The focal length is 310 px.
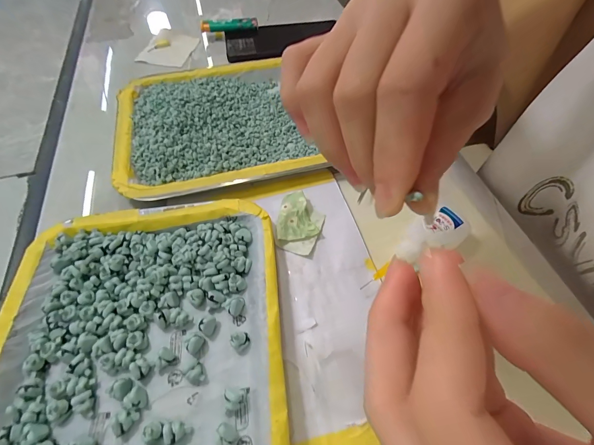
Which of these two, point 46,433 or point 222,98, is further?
point 222,98

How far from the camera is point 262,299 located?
206 mm

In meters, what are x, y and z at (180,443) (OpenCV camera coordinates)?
(-0.066, 0.126, 0.177)

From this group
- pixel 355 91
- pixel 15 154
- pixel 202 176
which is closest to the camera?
pixel 355 91

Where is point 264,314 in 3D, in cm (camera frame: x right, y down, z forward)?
(-2.1, 5.9, 20.0)

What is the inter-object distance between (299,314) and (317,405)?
0.057m

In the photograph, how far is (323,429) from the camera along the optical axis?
0.595ft

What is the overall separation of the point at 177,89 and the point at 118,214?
0.165 metres

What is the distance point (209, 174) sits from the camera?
27.8 centimetres

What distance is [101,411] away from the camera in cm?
18.9

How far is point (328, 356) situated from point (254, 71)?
1.089ft

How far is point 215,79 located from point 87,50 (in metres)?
0.227

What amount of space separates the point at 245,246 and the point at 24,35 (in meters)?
0.513

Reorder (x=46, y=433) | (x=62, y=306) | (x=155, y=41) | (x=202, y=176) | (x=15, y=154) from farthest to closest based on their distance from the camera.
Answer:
1. (x=155, y=41)
2. (x=15, y=154)
3. (x=202, y=176)
4. (x=62, y=306)
5. (x=46, y=433)

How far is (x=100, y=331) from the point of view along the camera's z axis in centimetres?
21.0

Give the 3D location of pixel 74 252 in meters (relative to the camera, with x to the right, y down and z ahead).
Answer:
(-0.165, 0.023, 0.230)

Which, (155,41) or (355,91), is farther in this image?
(155,41)

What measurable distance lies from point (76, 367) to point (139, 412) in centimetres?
5.1

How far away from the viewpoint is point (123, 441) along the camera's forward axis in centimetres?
17.9

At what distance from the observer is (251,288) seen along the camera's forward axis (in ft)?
0.726

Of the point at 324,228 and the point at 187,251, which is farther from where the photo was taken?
the point at 324,228

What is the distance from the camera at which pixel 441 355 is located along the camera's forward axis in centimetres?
7.3

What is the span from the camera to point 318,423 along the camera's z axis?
183 millimetres
